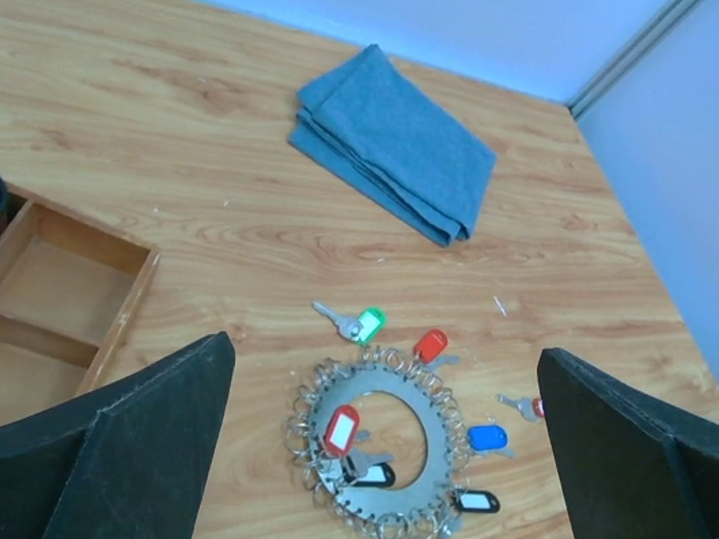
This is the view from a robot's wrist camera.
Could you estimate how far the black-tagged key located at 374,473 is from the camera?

42.4 cm.

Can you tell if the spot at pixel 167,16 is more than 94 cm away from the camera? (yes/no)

no

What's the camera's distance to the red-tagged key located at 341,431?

Looks like 42.6 cm.

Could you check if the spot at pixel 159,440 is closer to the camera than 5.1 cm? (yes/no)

no

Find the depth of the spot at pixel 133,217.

Estimated at 45.5 cm.

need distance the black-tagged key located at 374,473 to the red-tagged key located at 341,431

I get 4.3 cm.

